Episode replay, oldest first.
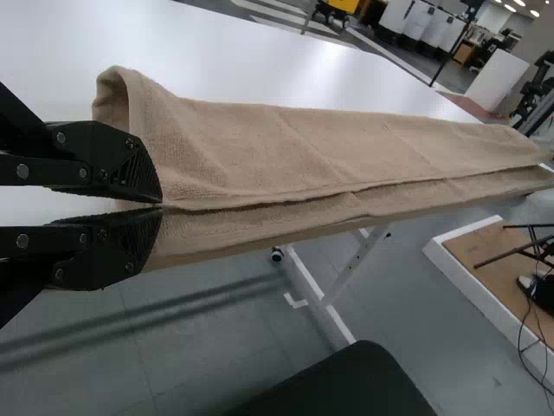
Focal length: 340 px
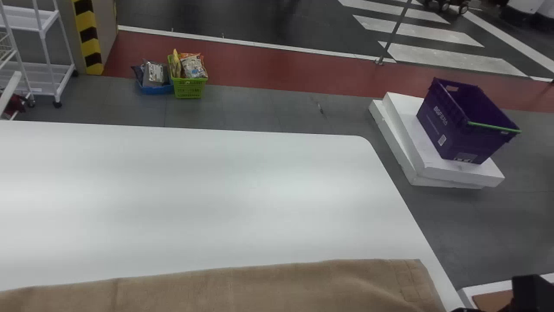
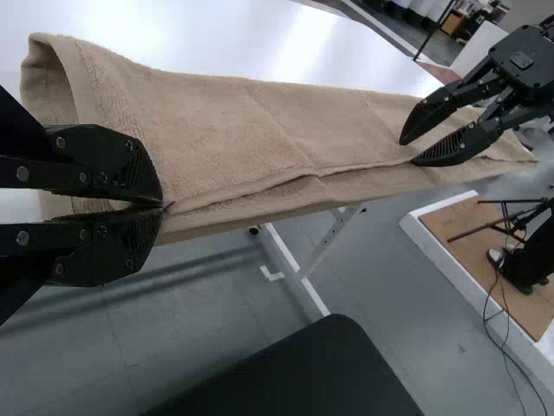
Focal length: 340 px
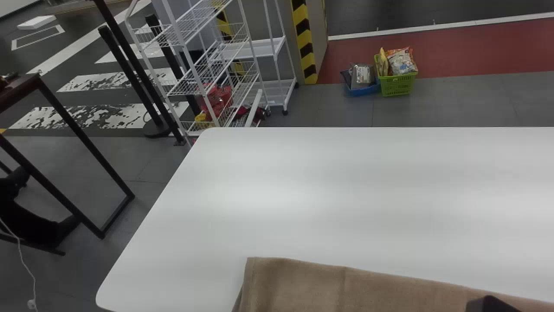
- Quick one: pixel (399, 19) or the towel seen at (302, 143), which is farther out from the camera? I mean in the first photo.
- Pixel (399, 19).
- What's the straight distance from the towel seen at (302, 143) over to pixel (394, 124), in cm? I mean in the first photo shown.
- 22.6 cm.
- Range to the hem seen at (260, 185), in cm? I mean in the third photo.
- 26.5 cm.
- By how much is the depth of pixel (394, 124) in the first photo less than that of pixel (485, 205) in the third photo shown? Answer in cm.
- 168.6 cm.
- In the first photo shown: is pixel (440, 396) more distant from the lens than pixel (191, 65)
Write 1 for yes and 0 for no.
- 1
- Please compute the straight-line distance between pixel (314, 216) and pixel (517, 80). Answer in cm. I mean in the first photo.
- 695.1 cm.
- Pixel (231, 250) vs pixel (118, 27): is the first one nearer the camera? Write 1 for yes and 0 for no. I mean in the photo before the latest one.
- 0
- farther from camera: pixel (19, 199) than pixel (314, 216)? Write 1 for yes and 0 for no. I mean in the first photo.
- 0
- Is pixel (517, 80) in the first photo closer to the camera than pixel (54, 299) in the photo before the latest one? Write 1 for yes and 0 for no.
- 0
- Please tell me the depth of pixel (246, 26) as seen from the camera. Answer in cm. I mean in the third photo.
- 55.2 cm.
